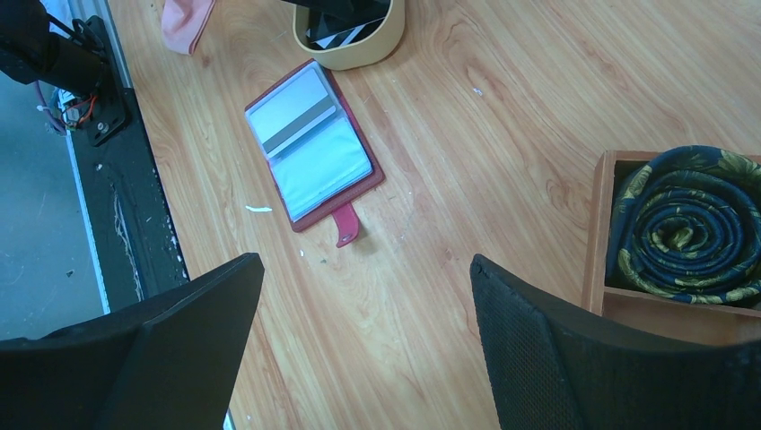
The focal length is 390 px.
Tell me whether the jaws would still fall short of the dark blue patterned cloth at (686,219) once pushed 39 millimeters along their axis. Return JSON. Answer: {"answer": true}
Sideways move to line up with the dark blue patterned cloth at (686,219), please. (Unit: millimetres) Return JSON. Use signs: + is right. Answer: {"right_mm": 192}
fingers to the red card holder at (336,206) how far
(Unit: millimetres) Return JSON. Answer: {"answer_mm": 218}
